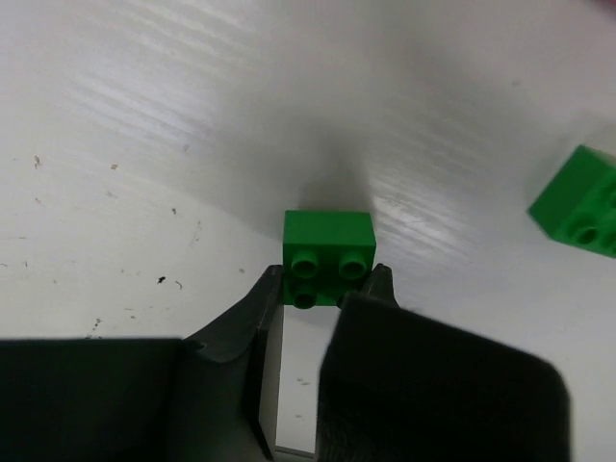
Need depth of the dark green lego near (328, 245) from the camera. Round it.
Approx. 0.13 m
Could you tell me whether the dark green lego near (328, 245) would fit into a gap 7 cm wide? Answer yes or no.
Yes
